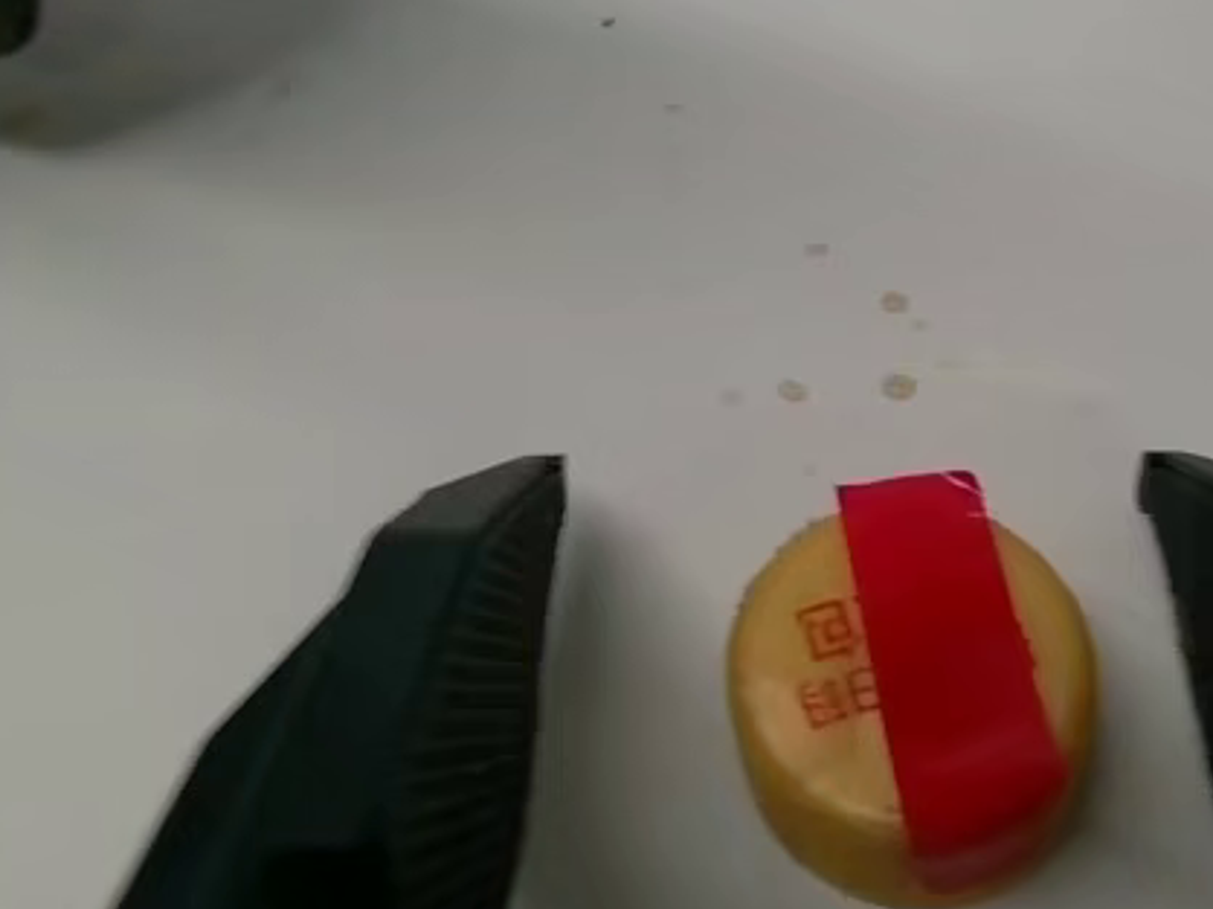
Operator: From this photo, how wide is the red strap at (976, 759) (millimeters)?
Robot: 12 mm
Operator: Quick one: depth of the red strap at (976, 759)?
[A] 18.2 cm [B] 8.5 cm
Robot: B
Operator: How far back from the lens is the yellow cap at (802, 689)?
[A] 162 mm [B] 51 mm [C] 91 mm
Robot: C
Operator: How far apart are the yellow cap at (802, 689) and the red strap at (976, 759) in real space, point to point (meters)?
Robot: 0.014 m
